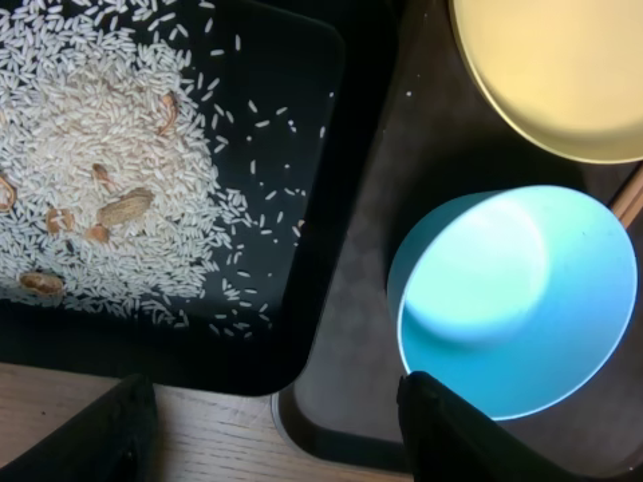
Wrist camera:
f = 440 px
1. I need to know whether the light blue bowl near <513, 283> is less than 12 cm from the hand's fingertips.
no
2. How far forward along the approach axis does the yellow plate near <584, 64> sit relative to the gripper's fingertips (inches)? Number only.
7
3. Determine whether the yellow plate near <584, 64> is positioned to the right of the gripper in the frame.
yes
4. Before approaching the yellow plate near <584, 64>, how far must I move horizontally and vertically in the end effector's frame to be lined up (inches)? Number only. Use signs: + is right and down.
6, -2
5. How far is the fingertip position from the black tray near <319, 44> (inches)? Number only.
7
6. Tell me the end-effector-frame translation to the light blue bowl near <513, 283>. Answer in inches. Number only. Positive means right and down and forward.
5, 2, 6
